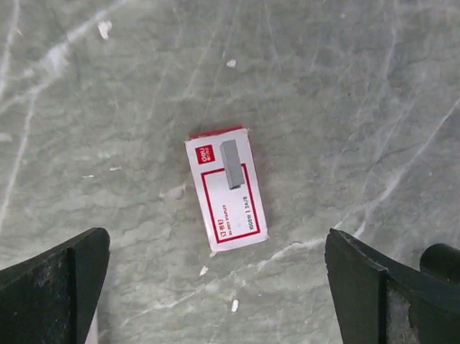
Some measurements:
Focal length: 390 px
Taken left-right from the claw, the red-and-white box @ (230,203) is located 0.005 m to the right.
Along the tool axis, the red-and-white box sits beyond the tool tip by 0.061 m.
